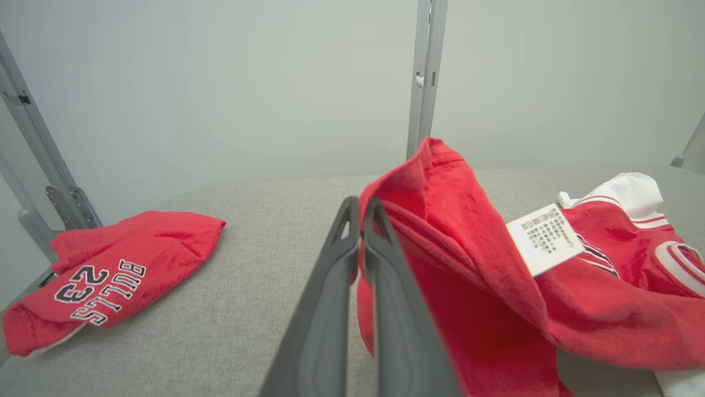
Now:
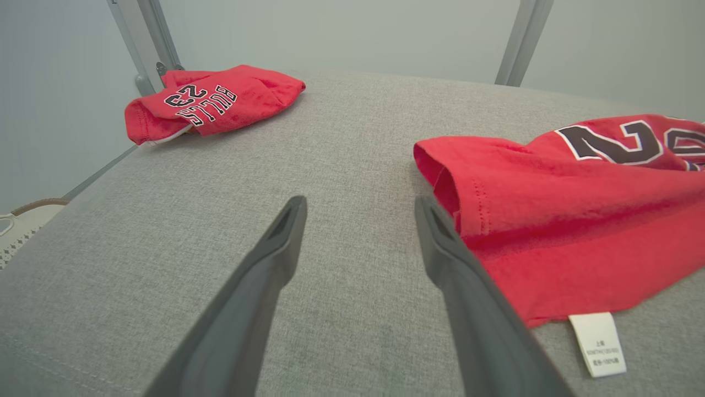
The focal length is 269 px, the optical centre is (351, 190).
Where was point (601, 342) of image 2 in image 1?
out of view
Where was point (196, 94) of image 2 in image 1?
[95, 278]
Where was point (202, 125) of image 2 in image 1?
[106, 321]
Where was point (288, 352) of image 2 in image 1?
out of view
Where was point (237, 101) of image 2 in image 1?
[146, 274]
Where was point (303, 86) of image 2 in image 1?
[223, 224]
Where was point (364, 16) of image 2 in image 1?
[276, 118]
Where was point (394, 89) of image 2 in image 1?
[317, 206]
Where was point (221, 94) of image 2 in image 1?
[126, 271]
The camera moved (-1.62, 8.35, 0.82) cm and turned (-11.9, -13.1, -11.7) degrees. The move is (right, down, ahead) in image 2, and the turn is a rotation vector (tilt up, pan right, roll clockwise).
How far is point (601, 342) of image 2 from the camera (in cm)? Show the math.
In image 1: out of view, so can't triangulate
Estimated depth ~ 14.6 cm
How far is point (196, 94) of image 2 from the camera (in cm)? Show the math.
In image 1: (95, 278)
Lens distortion: too large to triangulate
Estimated depth ~ 27.7 cm
